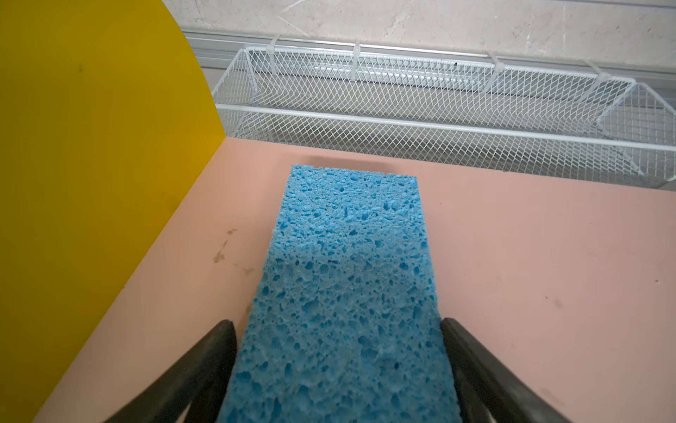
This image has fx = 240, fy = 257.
wrist-cam end effector alignment to the light blue sponge at x=348, y=256: 0.6 centimeters right, then 2.0 centimeters up.
the light blue sponge at x=348, y=256 distance from lens: 10.5 centimeters.
